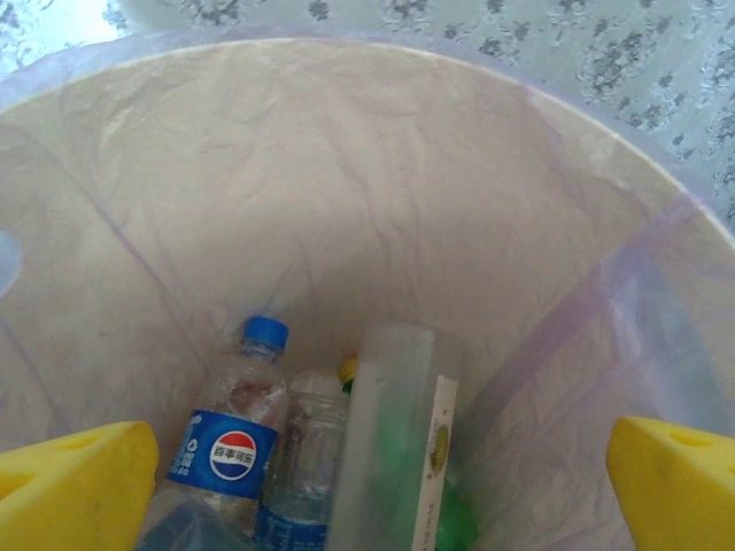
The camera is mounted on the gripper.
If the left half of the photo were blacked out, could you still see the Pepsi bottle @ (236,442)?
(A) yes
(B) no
B
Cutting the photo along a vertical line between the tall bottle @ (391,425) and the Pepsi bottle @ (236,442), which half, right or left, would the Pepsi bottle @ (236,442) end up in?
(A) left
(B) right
A
